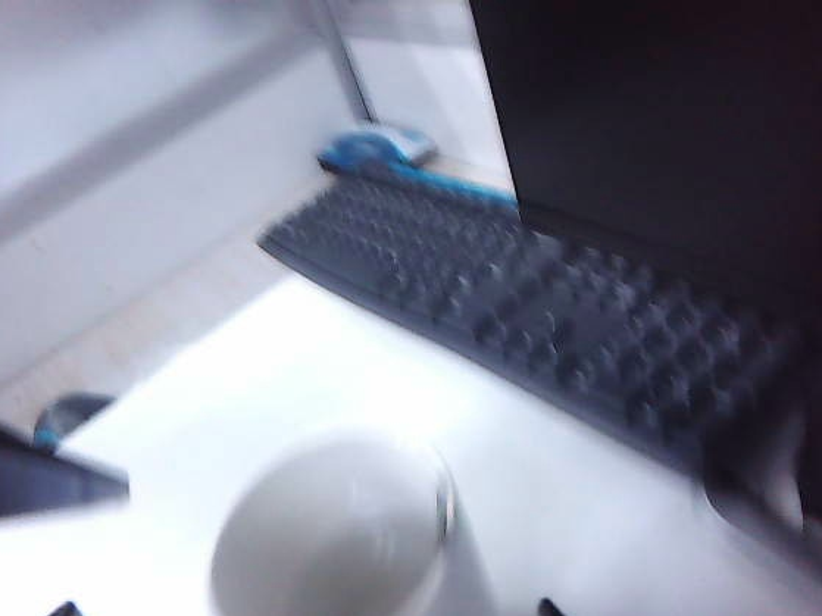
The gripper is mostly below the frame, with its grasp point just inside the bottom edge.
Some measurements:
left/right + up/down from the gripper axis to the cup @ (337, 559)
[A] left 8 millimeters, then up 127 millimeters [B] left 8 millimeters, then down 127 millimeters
B
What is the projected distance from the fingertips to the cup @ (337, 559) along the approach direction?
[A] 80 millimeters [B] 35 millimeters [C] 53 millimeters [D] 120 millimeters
D
